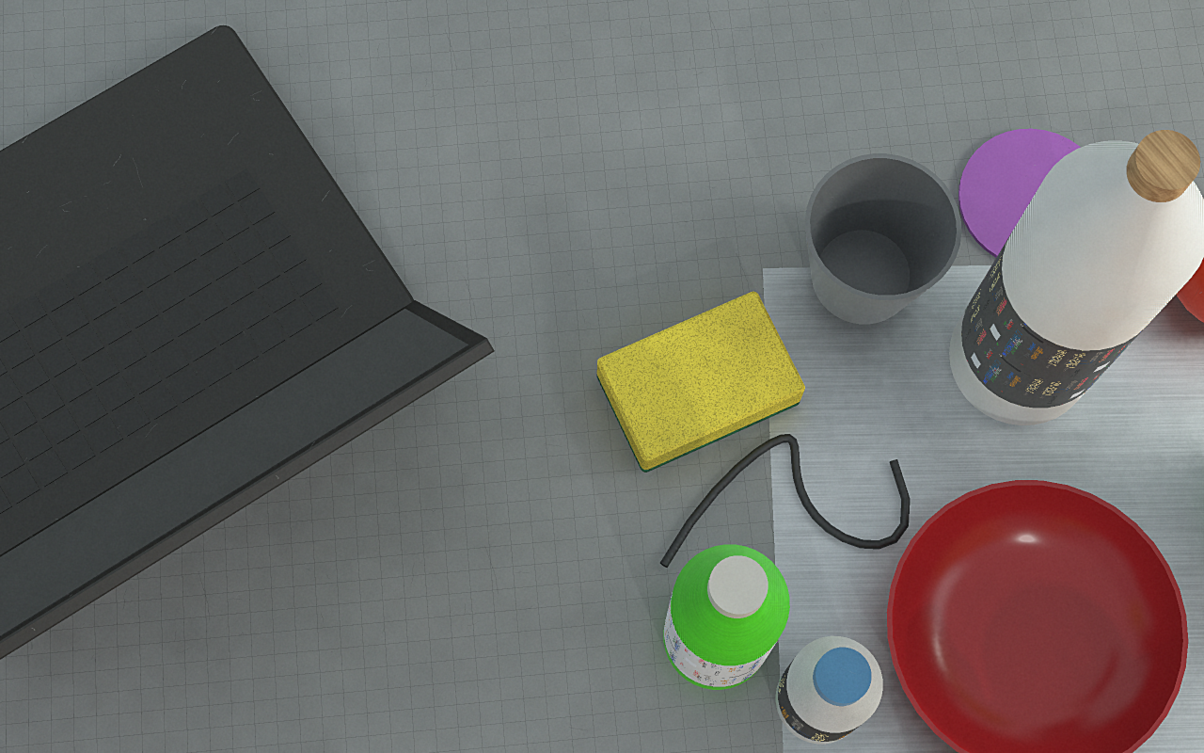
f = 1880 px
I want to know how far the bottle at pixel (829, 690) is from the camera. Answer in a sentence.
Relative to the camera, the bottle at pixel (829, 690) sits at a depth of 999 millimetres.
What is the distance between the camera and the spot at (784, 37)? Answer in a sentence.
The estimated depth of the spot at (784, 37) from the camera is 1228 millimetres.
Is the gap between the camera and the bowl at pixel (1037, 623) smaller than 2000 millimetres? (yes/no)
Yes.
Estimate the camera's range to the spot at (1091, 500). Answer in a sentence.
The distance between the lens and the spot at (1091, 500) is 1096 millimetres.
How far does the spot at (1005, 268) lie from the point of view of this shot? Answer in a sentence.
Looking through the camera, the spot at (1005, 268) is about 1011 millimetres away.
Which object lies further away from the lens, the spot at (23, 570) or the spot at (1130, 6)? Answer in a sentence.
Of the spot at (23, 570) and the spot at (1130, 6), the one with the larger depth is the spot at (1130, 6).
